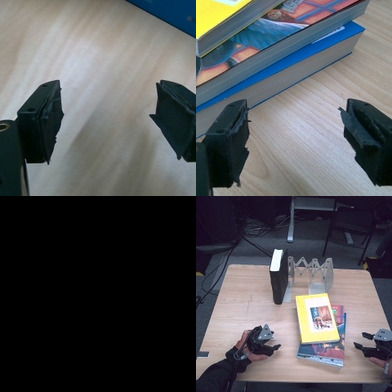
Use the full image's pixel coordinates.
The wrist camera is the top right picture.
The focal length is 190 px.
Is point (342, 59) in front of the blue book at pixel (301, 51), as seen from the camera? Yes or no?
No.
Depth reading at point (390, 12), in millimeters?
279
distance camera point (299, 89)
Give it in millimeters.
183
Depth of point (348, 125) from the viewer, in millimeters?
91
